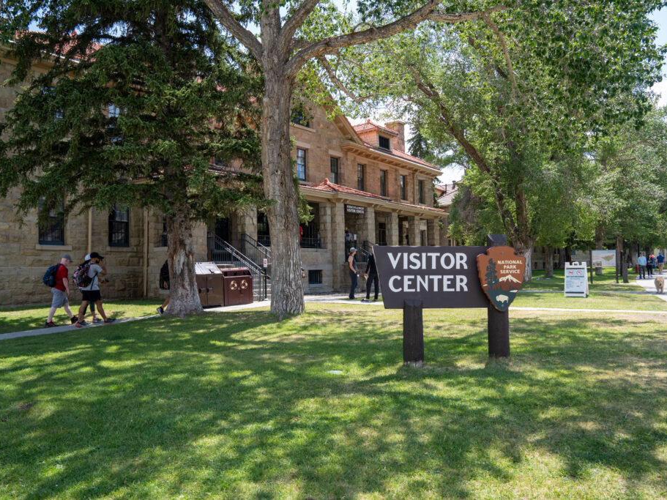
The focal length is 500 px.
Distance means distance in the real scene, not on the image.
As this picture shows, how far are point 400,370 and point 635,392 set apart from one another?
2429 millimetres

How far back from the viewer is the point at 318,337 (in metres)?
8.86

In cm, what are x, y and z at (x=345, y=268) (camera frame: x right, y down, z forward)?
(56, 88, 2393)

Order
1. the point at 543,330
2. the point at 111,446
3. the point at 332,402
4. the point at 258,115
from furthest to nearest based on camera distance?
the point at 258,115 → the point at 543,330 → the point at 332,402 → the point at 111,446

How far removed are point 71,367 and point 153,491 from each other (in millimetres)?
4324

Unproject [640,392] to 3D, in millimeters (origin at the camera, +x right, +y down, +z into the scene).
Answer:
(2990, 1384, 4855)

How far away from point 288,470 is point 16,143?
11308mm

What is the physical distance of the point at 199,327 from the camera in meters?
10.7

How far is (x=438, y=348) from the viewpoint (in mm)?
7351

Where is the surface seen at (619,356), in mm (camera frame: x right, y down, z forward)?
(3775, 1409, 6571)

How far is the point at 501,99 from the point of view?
807 inches

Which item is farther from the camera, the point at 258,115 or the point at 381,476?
the point at 258,115

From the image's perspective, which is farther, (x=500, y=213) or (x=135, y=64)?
(x=500, y=213)

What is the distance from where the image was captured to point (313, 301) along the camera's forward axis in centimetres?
1743

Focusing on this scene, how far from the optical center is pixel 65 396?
5108mm

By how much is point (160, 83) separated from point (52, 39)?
10.5ft

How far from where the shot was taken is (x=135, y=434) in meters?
3.95

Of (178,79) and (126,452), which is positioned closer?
(126,452)

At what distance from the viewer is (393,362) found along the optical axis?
6459 mm

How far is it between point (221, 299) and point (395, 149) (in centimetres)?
2236

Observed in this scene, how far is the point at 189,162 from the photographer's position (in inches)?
454

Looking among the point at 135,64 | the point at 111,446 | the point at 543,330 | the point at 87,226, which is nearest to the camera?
the point at 111,446

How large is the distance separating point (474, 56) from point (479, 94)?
2.06 metres
